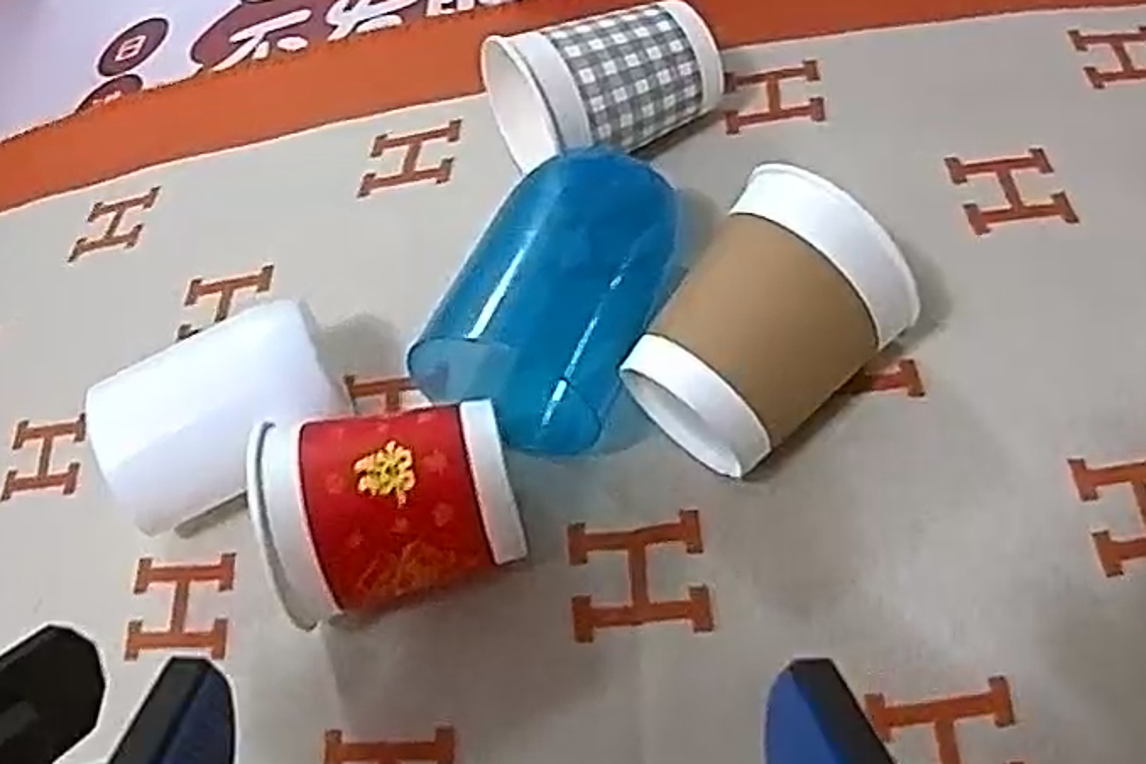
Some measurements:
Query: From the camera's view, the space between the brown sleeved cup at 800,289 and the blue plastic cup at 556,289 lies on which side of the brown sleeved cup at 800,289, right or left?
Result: left
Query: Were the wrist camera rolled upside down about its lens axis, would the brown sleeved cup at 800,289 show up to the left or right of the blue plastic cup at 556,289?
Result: left
